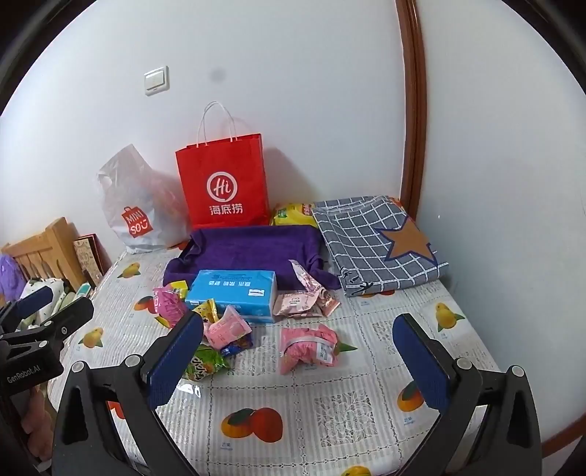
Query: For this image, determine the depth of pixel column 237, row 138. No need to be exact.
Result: 57 centimeters
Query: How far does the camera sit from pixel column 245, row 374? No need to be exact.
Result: 29 centimeters
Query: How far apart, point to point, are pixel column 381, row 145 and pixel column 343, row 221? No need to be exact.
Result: 29 centimeters
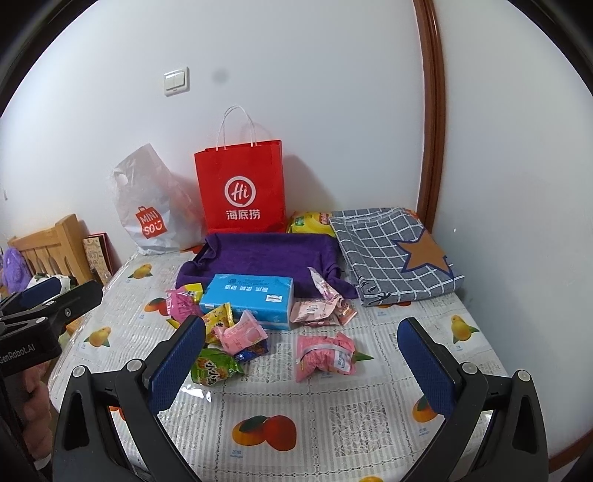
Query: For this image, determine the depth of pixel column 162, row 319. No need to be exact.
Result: 39 centimeters
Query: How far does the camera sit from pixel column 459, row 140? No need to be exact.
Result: 48 centimeters
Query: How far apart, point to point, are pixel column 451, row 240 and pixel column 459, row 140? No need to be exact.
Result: 31 centimeters
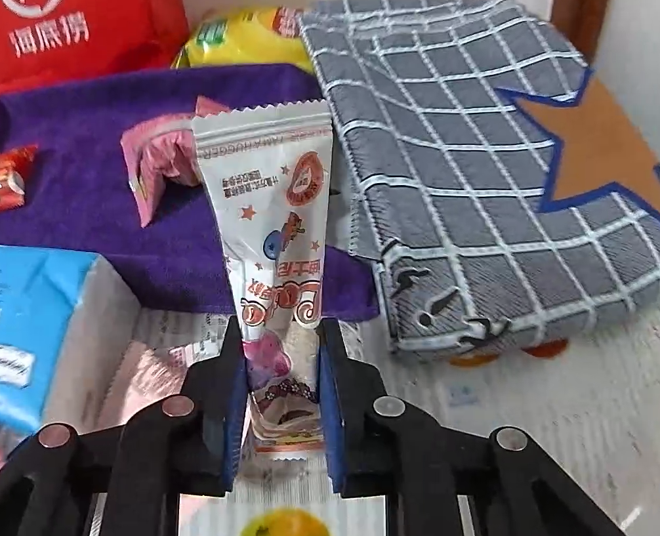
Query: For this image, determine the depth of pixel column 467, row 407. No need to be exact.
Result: 18 centimeters
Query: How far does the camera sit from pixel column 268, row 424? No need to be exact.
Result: 10 centimeters
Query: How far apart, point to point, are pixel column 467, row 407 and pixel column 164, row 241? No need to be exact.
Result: 19 centimeters
